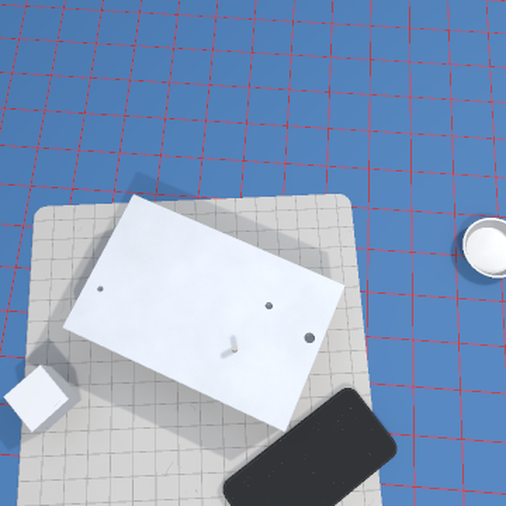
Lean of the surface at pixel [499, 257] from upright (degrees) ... 90
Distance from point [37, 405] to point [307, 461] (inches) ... 9.1
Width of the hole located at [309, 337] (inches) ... 0.3
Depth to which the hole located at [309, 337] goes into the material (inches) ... 0.4
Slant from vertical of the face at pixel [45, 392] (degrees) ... 90
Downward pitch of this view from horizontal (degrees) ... 74
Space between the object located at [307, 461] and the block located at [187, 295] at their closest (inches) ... 0.2
